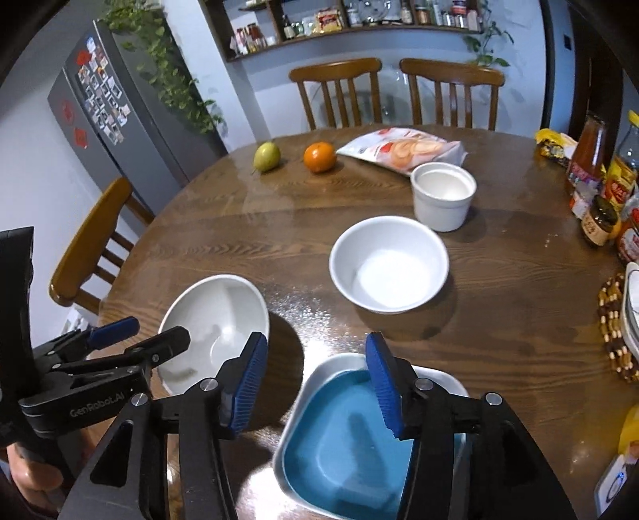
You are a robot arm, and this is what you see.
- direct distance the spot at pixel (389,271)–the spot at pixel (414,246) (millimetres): 41
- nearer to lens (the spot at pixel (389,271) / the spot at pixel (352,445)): spot at pixel (352,445)
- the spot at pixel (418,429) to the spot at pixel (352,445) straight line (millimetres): 139
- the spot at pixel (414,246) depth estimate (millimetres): 258
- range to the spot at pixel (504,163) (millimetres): 350
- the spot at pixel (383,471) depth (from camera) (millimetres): 147
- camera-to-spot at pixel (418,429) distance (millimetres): 63
